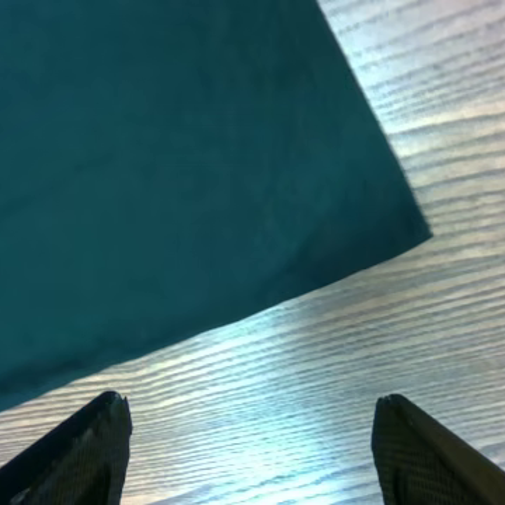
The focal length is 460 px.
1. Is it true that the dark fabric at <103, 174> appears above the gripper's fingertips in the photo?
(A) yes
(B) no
A
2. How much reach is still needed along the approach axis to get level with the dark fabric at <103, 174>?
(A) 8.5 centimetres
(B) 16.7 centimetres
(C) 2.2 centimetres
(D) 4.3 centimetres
B
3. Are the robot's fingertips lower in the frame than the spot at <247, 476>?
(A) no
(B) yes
A
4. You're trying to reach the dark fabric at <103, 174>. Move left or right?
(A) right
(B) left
B
